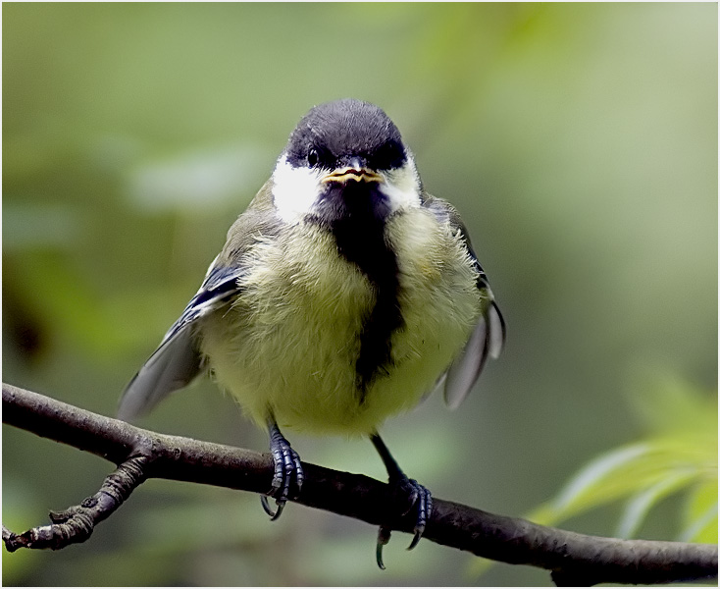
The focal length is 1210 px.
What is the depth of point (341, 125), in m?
0.24
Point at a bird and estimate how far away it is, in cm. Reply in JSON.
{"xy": [334, 302], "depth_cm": 23.4}
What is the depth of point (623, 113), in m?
0.32
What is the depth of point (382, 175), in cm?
24.0
